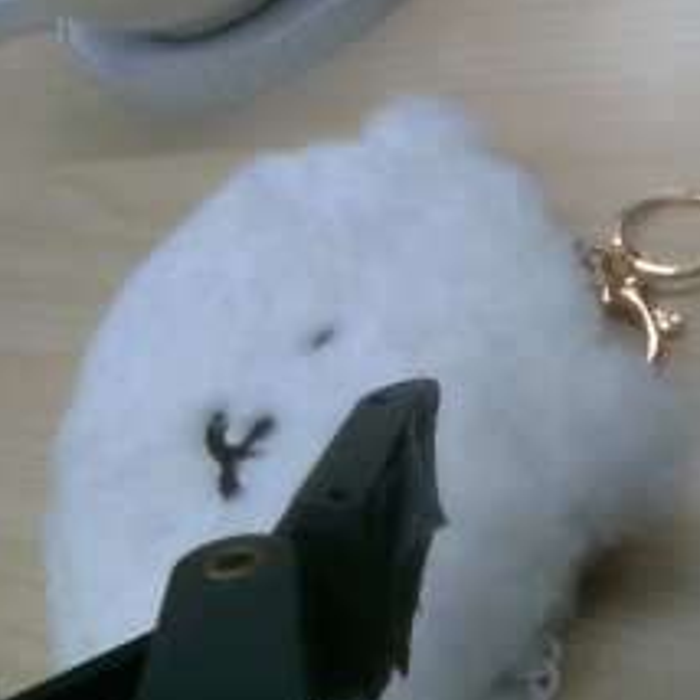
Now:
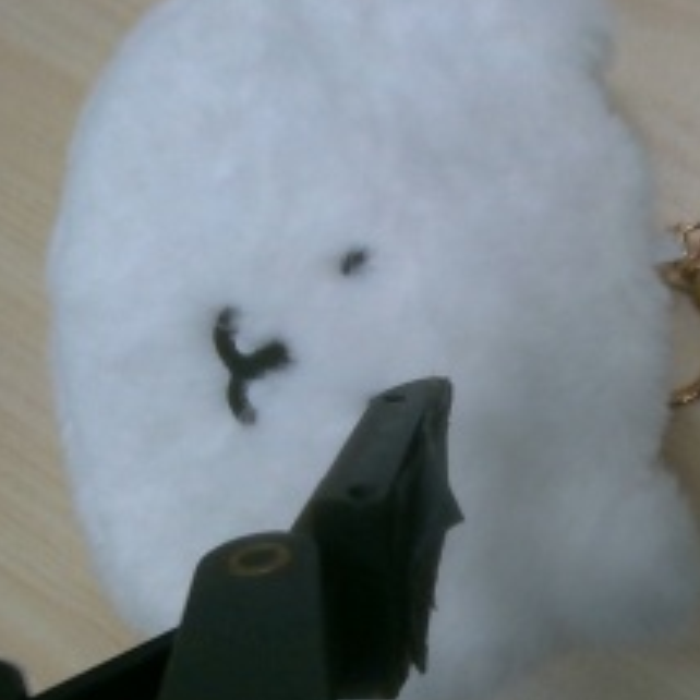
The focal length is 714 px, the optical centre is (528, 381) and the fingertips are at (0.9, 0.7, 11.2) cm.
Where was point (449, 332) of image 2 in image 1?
[414, 352]
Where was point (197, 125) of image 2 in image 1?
[192, 286]
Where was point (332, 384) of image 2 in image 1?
[312, 432]
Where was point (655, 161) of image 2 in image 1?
[550, 201]
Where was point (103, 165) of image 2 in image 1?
[113, 341]
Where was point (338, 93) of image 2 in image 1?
[297, 224]
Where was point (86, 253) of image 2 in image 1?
[91, 404]
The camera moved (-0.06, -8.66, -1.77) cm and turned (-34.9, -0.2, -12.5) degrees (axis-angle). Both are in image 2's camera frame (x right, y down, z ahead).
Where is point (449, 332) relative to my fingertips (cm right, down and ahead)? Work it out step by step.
In image 1: (414, 352)
Lens distortion: small
With the camera's turn undone = (414, 352) rotated by (34.9, 0.2, 12.5) degrees = (455, -192)
Shift in y = -192 − 332 = -524 px
Pixels from centre = -192 − 381 = -573 px
Depth = (focal length × move down − pixels from centre × move ahead) ÷ shift = (714 × (-8.66) − (-573) × (-1.77)) ÷ (-524) = (-6183.24 − 1014.21) ÷ (-524) = -7197.45 ÷ (-524) = 13.7 cm
Right of the camera = (x − centre x) × depth ÷ focal length = (449 − 528) × 13.7 ÷ 714 = -1.5 cm
Down from the camera = (y − centre y) × depth ÷ focal length = (332 − 381) × 13.7 ÷ 714 = -0.9 cm
Offset = (right, down, depth) − fingertips = (-1.5, -0.9, 13.7) − (0.9, 0.7, 11.2) = (-2.4, -1.6, 2.5) cm
Between the fingers? no
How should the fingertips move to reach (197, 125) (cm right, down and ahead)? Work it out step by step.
In image 1: (192, 286)
Lens distortion: small
With the camera's turn undone = (192, 286) rotated by (34.9, 0.2, 12.5) degrees = (164, -386)
Shift in y = -386 − 125 = -511 px
Pixels from centre = -386 − 381 = -767 px
Depth = (focal length × move down − pixels from centre × move ahead) ÷ shift = (714 × (-8.66) − (-767) × (-1.77)) ÷ (-511) = (-6183.24 − 1357.59) ÷ (-511) = -7540.83 ÷ (-511) = 14.8 cm
Right of the camera = (x − centre x) × depth ÷ focal length = (197 − 528) × 14.8 ÷ 714 = -6.9 cm
Down from the camera = (y − centre y) × depth ÷ focal length = (125 − 381) × 14.8 ÷ 714 = -5.3 cm
Offset = (right, down, depth) − fingertips = (-6.9, -5.3, 14.8) − (0.9, 0.7, 11.2) = (-7.8, -6.0, 3.6) cm
Between the fingers? no
